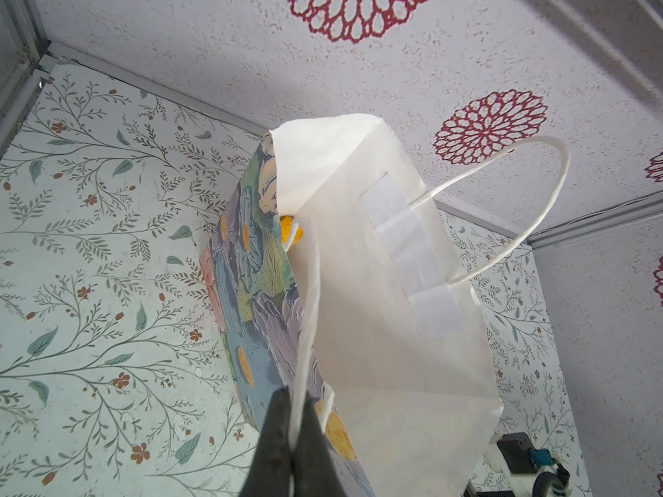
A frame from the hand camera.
Of point (29, 177) and point (538, 178), the one farther from the camera is point (538, 178).
Looking at point (143, 277) and point (491, 289), the camera sits closer to point (143, 277).
Looking at point (419, 137) and point (231, 36), what sits nearer the lens is point (231, 36).
The range from the camera to point (84, 409) is 263 millimeters.
From point (491, 289) to point (84, 409) it is 776 millimeters.
The real-world distance between point (538, 178) and point (143, 277) is approximately 799 millimeters.
